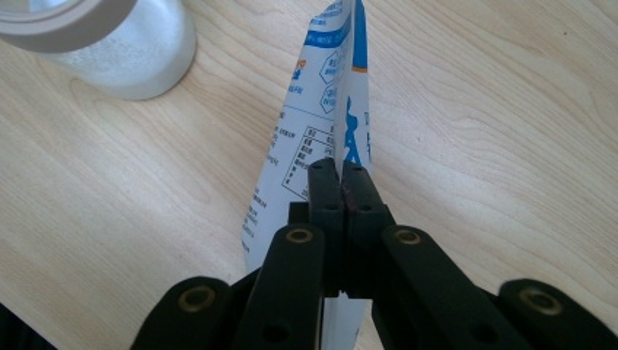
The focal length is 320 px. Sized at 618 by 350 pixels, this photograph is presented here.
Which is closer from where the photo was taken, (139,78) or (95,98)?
(139,78)

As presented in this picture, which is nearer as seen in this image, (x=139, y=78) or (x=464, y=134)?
(x=139, y=78)

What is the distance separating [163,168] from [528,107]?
10.18 inches

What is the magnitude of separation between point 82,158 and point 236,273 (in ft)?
0.42

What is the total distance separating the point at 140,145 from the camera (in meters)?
0.21

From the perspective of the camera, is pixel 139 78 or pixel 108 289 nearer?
pixel 139 78

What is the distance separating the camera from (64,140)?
0.21 meters

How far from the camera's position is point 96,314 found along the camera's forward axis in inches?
8.16

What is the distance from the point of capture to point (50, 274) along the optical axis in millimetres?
207

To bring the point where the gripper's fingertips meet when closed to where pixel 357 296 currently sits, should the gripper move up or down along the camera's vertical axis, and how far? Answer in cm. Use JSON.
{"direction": "down", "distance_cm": 2.5}

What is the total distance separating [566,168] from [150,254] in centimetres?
29.5

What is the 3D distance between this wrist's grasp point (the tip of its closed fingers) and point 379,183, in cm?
11.3

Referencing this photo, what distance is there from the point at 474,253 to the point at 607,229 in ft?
0.32

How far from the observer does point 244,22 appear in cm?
22.0

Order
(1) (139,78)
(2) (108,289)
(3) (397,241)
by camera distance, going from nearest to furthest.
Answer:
1. (3) (397,241)
2. (1) (139,78)
3. (2) (108,289)

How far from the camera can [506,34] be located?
0.744 ft

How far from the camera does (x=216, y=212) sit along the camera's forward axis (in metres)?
0.21

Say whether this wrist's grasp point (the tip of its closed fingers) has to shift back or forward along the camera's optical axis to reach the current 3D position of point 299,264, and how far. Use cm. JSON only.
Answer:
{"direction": "back", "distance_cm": 4.9}

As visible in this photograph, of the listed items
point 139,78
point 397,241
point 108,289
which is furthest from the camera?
point 108,289

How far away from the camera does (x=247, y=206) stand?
213 mm

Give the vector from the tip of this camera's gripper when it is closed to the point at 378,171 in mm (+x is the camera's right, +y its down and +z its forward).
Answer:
(39, -9, 106)

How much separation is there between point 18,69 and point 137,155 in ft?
0.33

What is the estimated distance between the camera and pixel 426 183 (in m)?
0.22

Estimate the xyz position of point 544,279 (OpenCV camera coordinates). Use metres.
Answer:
(0.165, 0.073, 0.220)

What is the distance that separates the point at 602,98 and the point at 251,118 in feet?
0.83

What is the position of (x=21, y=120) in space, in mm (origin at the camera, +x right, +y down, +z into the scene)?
(-192, -36, 211)

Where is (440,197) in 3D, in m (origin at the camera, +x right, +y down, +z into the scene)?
(0.092, 0.016, 0.219)
